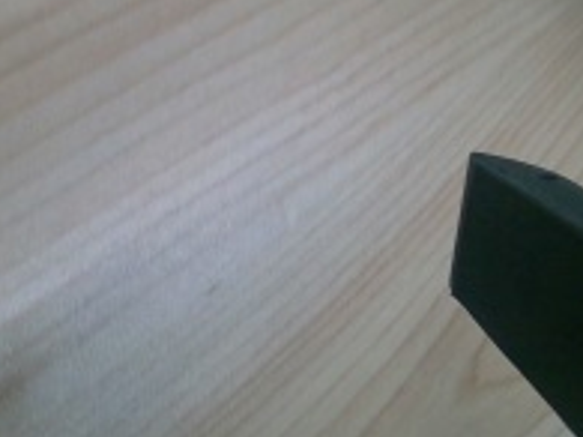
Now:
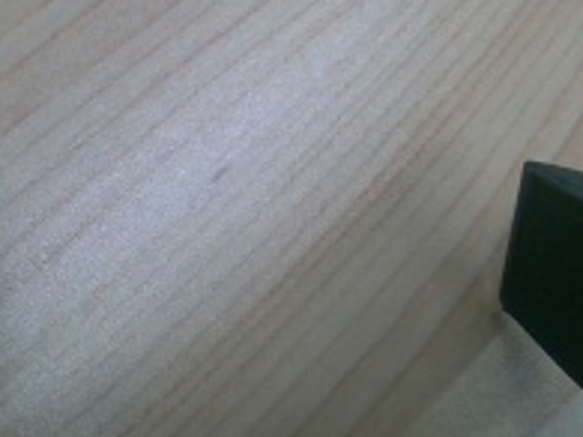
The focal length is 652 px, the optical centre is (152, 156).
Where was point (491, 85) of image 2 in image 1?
[422, 240]
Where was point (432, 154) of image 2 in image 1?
[375, 288]
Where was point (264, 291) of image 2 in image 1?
[242, 384]
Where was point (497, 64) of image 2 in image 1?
[428, 224]
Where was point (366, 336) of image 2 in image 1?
[317, 426]
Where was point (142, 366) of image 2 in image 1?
[144, 434]
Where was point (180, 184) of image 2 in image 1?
[184, 294]
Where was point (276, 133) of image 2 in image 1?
[259, 261]
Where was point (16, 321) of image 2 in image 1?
[50, 390]
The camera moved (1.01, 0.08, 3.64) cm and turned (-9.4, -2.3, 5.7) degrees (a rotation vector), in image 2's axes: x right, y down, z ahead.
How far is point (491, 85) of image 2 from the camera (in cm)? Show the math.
Same point in image 1: (422, 240)
Lens distortion: small
Without the rotation = (422, 240) rotated by (9.4, 2.3, -5.7) degrees = (454, 104)
Shift in x = 454 − 491 = -37 px
Pixels from centre = 454 − 152 = 302 px
Depth = (focal length × move right − pixels from centre × move ahead) / shift = (652 × 1.01 − 302 × 3.64) / (-37) = (658.52 − 1099.28) / (-37) = -440.76 / (-37) = 11.9 cm
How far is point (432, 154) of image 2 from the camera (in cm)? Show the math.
Same point in image 1: (375, 288)
Lens distortion: small
Without the rotation = (375, 288) rotated by (9.4, 2.3, -5.7) degrees = (407, 157)
Shift in x = 407 − 432 = -25 px
Pixels from centre = 407 − 152 = 255 px
Depth = (focal length × move right − pixels from centre × move ahead) / shift = (652 × 1.01 − 255 × 3.64) / (-25) = (658.52 − 928.2) / (-25) = -269.68 / (-25) = 10.8 cm
